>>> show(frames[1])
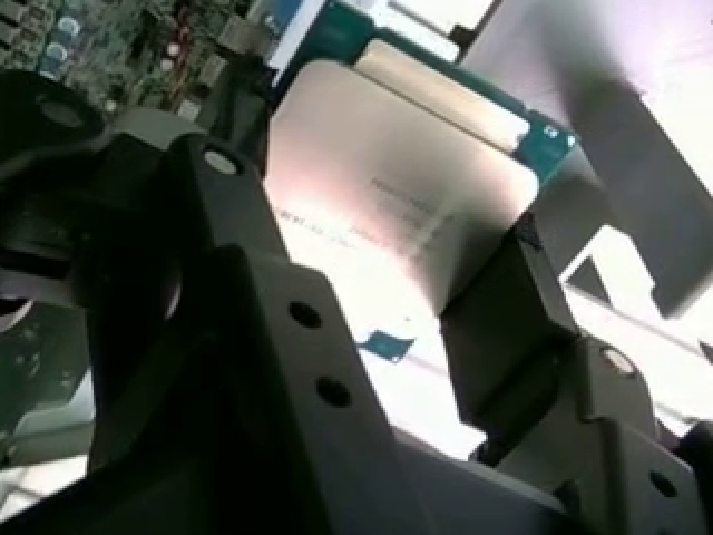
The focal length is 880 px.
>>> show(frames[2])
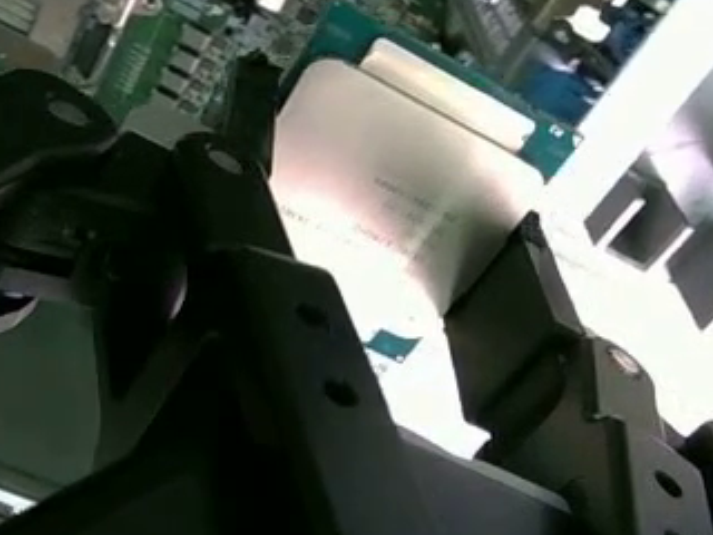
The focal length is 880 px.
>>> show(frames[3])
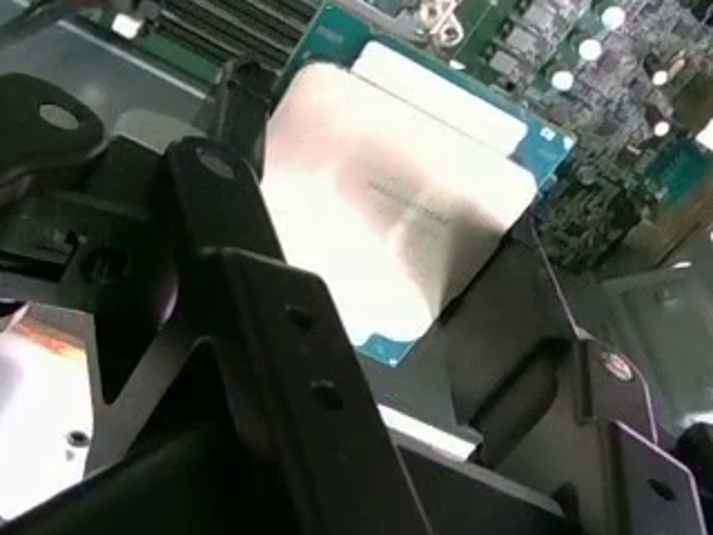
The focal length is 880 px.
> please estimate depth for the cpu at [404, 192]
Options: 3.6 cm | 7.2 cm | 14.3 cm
14.3 cm
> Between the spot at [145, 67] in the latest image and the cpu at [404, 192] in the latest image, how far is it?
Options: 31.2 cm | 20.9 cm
20.9 cm
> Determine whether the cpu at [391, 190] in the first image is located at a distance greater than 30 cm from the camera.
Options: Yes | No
No
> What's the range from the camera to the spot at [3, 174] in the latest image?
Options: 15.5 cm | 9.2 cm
9.2 cm
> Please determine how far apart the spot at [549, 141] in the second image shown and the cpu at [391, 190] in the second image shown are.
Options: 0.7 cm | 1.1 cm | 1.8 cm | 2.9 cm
2.9 cm
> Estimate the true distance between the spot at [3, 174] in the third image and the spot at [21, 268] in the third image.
1.5 cm
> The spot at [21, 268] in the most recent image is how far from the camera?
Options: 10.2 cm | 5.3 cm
10.2 cm
